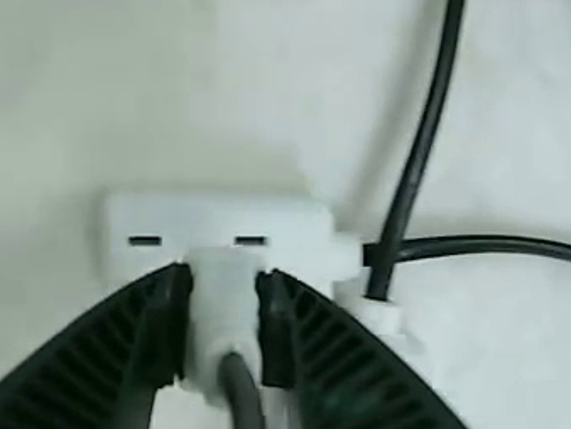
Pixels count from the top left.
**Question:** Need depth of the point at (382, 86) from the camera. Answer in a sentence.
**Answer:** The camera's distance to the point at (382, 86) comes out to 17.5 centimetres.

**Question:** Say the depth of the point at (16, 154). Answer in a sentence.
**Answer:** The distance between the lens and the point at (16, 154) is 17.1 centimetres.

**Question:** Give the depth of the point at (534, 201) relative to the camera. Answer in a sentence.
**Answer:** The point at (534, 201) lies at roughly 18.0 centimetres from the camera.

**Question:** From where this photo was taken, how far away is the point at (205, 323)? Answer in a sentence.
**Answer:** The distance from the camera to the point at (205, 323) is 12.6 centimetres.

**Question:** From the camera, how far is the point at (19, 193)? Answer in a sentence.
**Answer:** The distance between the lens and the point at (19, 193) is 17.2 centimetres.

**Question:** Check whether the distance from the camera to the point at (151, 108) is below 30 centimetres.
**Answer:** Yes

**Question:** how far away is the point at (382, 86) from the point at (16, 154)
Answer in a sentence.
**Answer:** The estimated distance from the point at (382, 86) to the point at (16, 154) is 8.5 centimetres.

